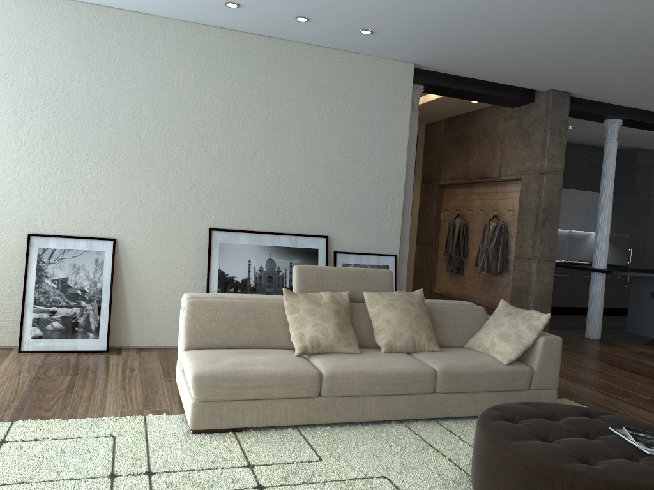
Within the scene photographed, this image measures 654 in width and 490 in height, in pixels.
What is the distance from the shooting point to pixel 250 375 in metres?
3.27

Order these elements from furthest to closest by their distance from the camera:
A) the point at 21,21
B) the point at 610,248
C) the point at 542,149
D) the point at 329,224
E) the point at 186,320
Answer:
1. the point at 610,248
2. the point at 542,149
3. the point at 329,224
4. the point at 21,21
5. the point at 186,320

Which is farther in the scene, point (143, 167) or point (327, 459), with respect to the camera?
point (143, 167)

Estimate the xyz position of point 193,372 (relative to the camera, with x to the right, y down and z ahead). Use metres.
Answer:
(-0.75, 0.72, 3.19)

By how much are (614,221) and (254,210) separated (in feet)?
25.3

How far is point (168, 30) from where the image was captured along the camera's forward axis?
5087 mm

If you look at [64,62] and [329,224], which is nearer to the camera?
[64,62]

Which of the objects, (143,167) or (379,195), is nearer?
(143,167)

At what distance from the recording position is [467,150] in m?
8.07

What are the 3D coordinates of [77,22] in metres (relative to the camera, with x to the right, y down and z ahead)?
(-2.13, -1.90, 4.84)

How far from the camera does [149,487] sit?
8.34 ft

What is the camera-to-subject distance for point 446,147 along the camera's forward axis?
28.3ft

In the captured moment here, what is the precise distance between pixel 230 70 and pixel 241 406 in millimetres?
3295

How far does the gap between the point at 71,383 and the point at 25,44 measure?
2.83m

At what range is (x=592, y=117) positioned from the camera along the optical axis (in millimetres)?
7375

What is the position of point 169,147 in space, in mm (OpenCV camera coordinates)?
(-1433, -886, 5154)

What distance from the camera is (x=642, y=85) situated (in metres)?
6.10

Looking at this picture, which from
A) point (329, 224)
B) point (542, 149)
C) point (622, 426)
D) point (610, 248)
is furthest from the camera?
point (610, 248)

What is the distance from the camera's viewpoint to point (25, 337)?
15.4 feet

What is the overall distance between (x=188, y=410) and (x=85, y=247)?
7.61ft

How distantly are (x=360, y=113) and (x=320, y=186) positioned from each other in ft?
2.81

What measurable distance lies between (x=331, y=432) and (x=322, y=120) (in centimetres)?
326

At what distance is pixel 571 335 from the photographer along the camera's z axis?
7.66m
